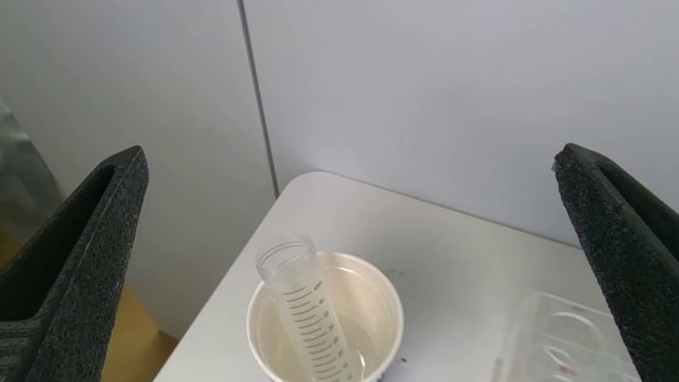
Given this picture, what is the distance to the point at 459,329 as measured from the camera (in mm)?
372

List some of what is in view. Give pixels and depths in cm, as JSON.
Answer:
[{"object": "empty graduated tube", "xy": [309, 309], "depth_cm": 28.6}]

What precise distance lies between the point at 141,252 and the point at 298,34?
63.9 cm

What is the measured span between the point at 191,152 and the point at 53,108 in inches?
8.28

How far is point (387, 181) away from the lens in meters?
0.43

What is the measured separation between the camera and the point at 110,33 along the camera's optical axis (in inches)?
17.58

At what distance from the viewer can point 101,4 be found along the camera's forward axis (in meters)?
0.42

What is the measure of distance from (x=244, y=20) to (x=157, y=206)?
406mm

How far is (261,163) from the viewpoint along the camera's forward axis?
499 millimetres

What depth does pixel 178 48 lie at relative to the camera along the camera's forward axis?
1.388ft

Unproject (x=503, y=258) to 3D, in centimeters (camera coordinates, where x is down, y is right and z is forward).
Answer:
(5.1, 12.3, 39.7)

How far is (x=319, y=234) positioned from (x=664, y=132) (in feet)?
0.78

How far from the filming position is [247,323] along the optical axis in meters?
0.27

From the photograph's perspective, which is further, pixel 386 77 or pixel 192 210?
pixel 192 210

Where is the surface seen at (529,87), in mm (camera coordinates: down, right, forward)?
(-62, 112, 312)

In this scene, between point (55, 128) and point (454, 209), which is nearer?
point (454, 209)

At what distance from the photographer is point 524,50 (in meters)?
0.30

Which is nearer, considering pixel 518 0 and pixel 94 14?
pixel 518 0
